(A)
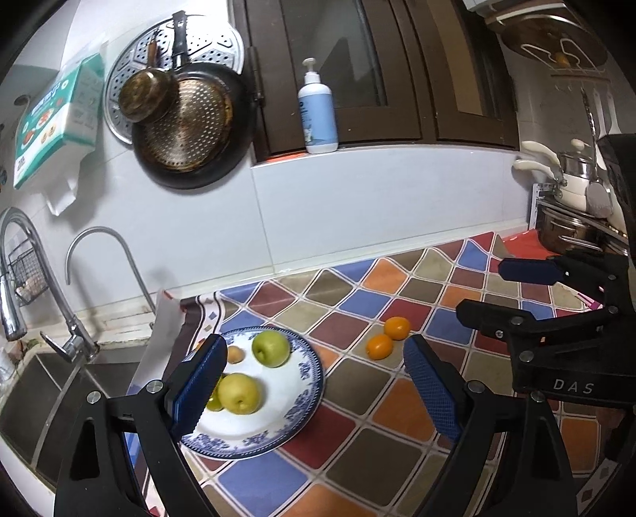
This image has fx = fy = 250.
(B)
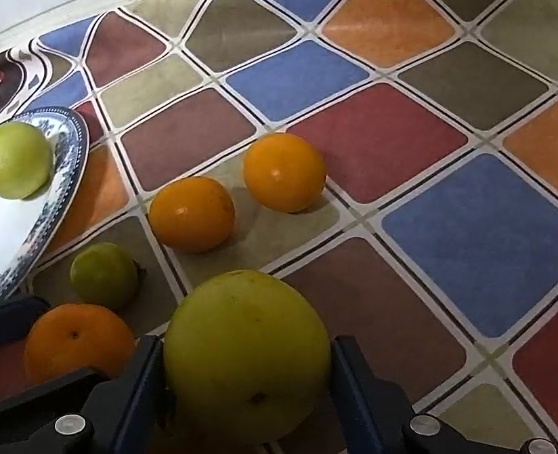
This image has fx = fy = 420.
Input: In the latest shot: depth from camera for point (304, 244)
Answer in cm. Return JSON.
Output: {"value_cm": 16.8}
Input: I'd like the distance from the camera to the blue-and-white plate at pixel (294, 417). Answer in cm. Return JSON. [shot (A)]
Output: {"value_cm": 22.1}
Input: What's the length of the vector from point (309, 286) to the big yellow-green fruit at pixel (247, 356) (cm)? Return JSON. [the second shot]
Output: {"value_cm": 6.1}
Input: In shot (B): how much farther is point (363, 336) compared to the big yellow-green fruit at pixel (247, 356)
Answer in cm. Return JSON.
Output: {"value_cm": 4.2}
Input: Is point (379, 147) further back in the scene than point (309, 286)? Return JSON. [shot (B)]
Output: {"value": true}
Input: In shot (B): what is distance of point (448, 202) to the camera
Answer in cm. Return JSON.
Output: {"value_cm": 16.5}
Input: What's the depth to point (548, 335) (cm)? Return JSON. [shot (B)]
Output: {"value_cm": 12.2}
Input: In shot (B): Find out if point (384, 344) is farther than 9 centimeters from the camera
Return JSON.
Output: {"value": true}
